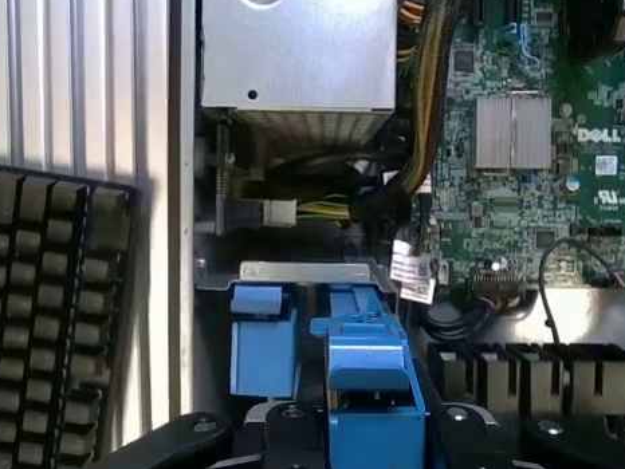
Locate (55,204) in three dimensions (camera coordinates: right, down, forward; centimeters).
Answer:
(-15.0, -1.8, 30.8)

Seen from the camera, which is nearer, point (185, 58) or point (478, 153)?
point (185, 58)

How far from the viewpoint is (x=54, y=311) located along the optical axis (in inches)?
12.43

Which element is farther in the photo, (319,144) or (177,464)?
(319,144)

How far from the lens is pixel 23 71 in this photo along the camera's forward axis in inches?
13.35

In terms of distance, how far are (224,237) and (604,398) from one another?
0.19 metres

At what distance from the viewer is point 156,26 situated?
335mm

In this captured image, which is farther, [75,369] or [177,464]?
[75,369]

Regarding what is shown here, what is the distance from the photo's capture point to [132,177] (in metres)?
0.34

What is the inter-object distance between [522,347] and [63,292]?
258 millimetres

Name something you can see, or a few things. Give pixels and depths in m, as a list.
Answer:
- disk (366, 375): 0.124 m
- keyboard (14, 326): 0.316 m

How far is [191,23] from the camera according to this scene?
0.538 ft

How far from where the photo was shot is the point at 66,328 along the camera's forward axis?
31.5cm

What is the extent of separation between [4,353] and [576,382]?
1.042 feet

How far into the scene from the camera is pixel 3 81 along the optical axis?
13.37 inches

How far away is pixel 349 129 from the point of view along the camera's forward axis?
20.9cm

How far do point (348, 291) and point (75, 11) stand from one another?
0.27 metres

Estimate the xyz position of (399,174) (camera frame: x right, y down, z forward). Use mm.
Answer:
(41, -29, 249)
